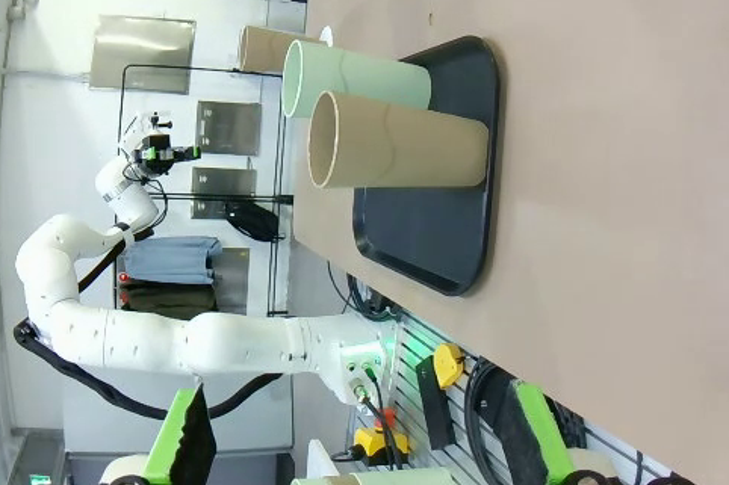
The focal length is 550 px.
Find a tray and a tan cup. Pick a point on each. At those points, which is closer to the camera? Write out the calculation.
Tray: at (425, 234), depth ≈ 62.0 cm
Tan cup: at (368, 144), depth ≈ 44.0 cm
Compare the depths: 44.0 < 62.0
Answer: tan cup
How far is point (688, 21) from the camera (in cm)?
28.1
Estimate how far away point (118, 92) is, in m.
3.829
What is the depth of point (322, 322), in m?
1.040
